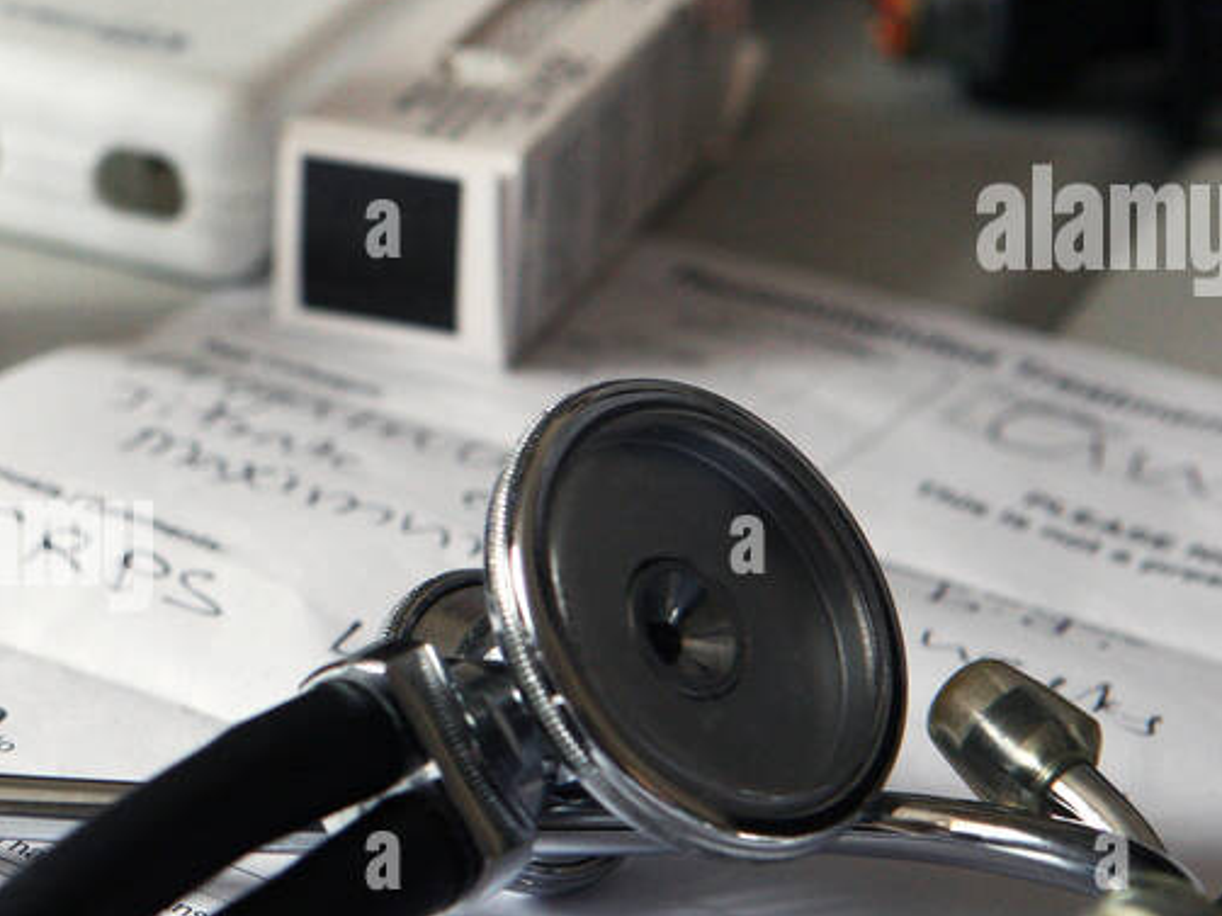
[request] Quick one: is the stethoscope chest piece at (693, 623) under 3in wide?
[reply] Yes.
